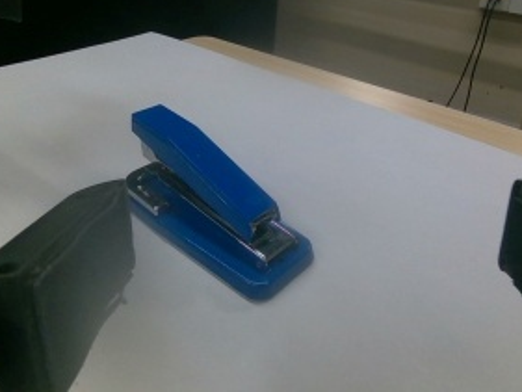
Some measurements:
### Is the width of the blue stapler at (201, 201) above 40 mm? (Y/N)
Y.

